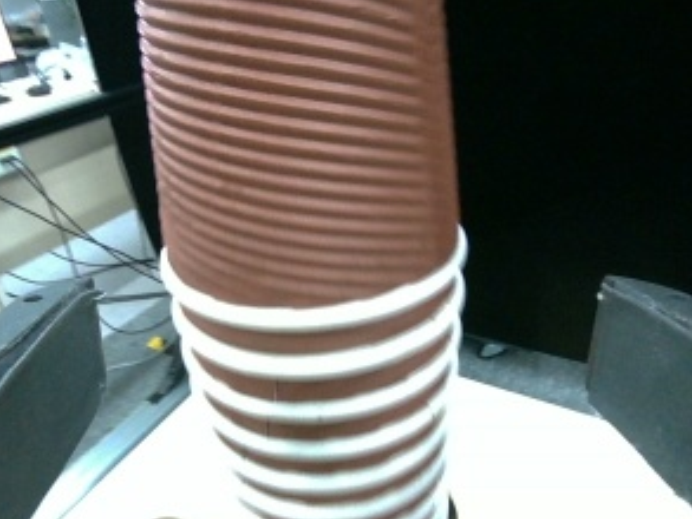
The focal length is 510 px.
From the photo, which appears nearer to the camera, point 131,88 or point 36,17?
point 131,88

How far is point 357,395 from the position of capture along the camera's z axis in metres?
0.130

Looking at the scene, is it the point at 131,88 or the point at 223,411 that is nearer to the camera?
the point at 223,411

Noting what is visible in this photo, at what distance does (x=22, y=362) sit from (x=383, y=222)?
7.5 cm

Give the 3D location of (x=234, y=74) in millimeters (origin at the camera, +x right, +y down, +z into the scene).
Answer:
(-22, -36, 97)

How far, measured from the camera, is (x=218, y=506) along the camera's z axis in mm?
368

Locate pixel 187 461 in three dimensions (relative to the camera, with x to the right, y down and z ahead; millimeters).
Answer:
(-128, 162, 402)

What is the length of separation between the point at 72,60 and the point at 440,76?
5.606ft

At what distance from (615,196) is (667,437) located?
711 mm

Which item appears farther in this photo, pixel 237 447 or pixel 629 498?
pixel 629 498

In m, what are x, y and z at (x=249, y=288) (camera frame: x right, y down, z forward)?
(-0.023, 0.007, 0.117)

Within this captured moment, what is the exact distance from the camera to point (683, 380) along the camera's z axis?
77 mm

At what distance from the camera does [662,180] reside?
2.219ft

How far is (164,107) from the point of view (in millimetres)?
110

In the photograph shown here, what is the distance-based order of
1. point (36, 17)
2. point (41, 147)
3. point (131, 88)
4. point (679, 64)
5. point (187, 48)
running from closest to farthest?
point (187, 48), point (679, 64), point (131, 88), point (41, 147), point (36, 17)

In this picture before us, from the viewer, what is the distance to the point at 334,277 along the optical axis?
0.378 ft

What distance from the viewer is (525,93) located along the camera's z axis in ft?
2.317

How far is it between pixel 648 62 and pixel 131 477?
0.703 meters

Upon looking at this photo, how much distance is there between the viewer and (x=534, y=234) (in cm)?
78.7

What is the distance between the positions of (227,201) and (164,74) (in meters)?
0.030

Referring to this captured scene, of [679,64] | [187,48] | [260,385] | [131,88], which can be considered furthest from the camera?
[131,88]

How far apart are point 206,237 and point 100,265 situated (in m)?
1.915

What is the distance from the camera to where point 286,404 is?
0.424 ft
